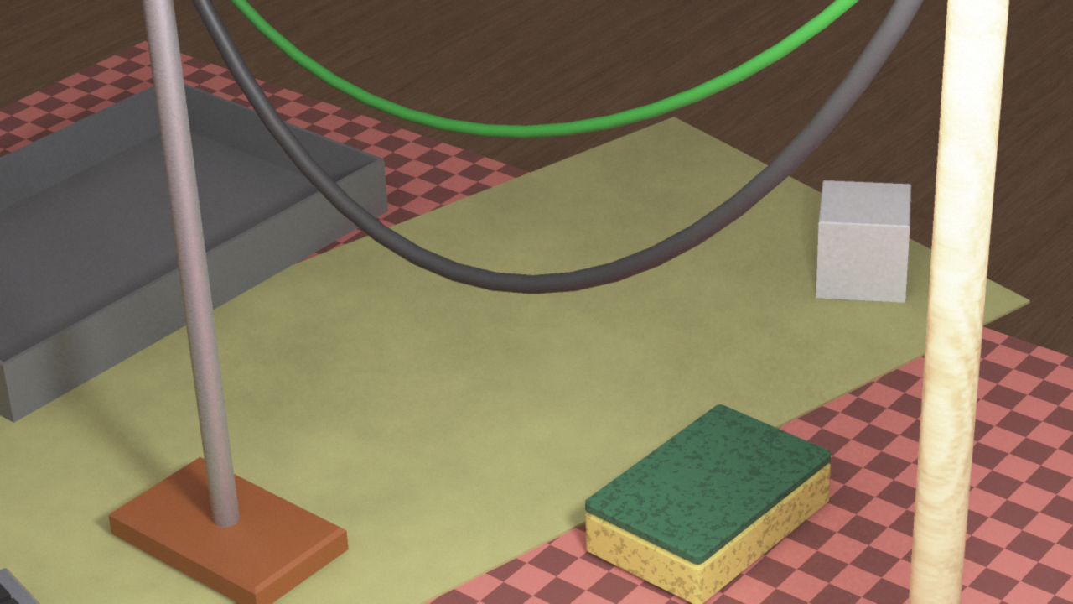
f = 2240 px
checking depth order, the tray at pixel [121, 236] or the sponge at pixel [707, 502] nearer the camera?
the sponge
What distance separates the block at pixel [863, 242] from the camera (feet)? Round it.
4 feet
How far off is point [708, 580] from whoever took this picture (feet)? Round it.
3 feet
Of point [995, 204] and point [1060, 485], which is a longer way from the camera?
point [995, 204]
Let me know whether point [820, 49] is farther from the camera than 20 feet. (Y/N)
N
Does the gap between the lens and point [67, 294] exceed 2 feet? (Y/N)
Y
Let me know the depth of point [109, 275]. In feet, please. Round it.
4 feet
